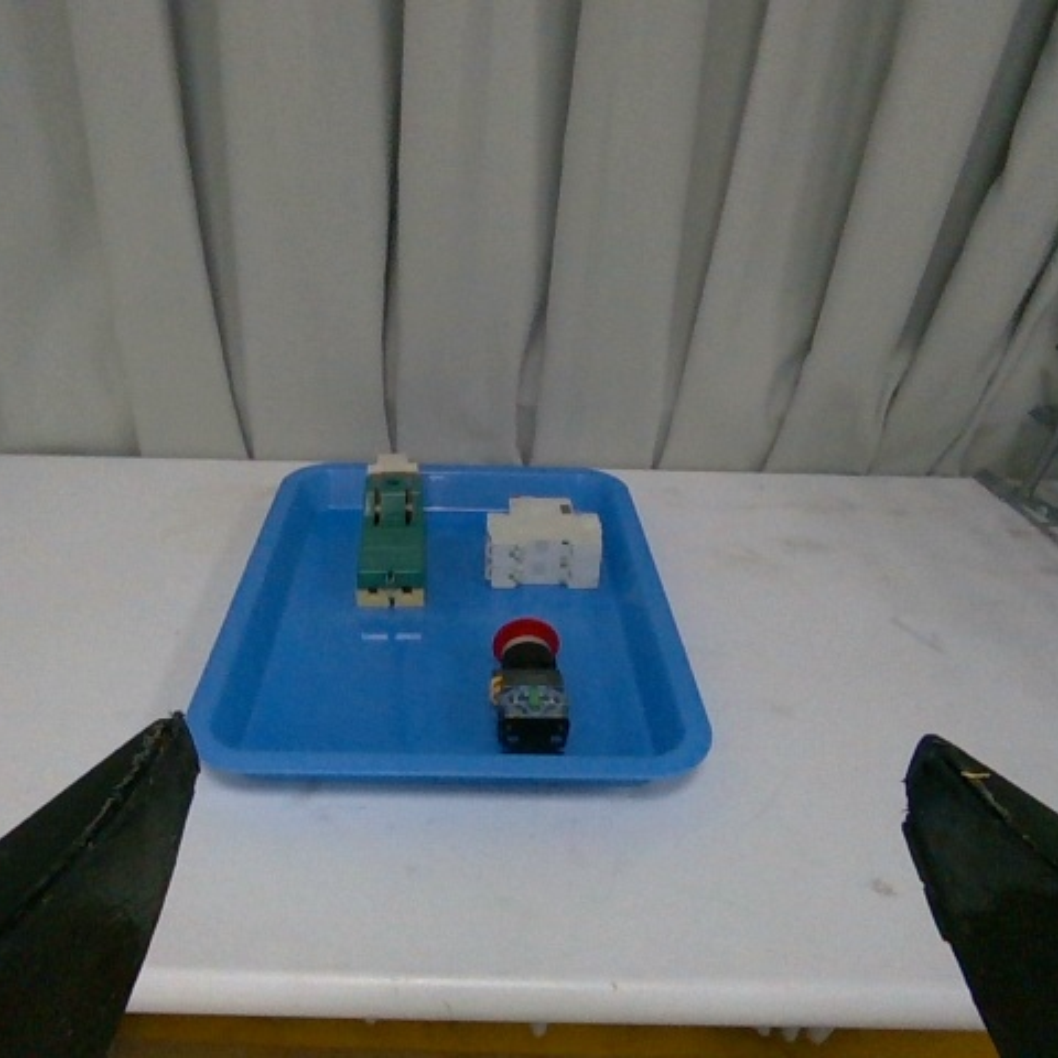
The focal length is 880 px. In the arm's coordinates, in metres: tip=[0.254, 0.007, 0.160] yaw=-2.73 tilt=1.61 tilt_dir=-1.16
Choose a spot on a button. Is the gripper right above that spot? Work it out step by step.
Button: at (530, 682)
Spot straight below the gripper: below the image
Offset right in the image: about 0.036 m
Offset up in the image: about 0.294 m
Image right, in the arm's axes = (cos(yaw), sin(yaw)) = (cos(-2.73), sin(-2.73)) = (-0.916, -0.400)
Image up, in the arm's axes = (-sin(yaw), cos(yaw)) = (0.400, -0.916)
Move = offset right * image right + offset up * image up = 0.036 * (-0.916, -0.400) + 0.294 * (0.400, -0.916) = (0.085, -0.284) m
New position = tip + move = (0.254, 0.007) + (0.085, -0.284) = (0.339, -0.277) m
Length of the move = sqrt(0.085^2 + (-0.284)^2) = 0.296 m
Lined up (within 0.02 m)? 0.296 >= 0.02, so no
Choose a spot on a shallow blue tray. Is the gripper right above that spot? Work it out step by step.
Shallow blue tray: at (327, 682)
Spot straight below the gripper: below the image
Offset right in the image: about -0.077 m
Offset up in the image: about 0.334 m
Image right, in the arm's axes = (cos(yaw), sin(yaw)) = (cos(-2.73), sin(-2.73)) = (-0.916, -0.400)
Image up, in the arm's axes = (-sin(yaw), cos(yaw)) = (0.400, -0.916)
Move = offset right * image right + offset up * image up = -0.077 * (-0.916, -0.400) + 0.334 * (0.400, -0.916) = (0.204, -0.275) m
New position = tip + move = (0.254, 0.007) + (0.204, -0.275) = (0.458, -0.268) m
Length of the move = sqrt(0.204^2 + (-0.275)^2) = 0.342 m
Lined up (within 0.02 m)? 0.342 >= 0.02, so no
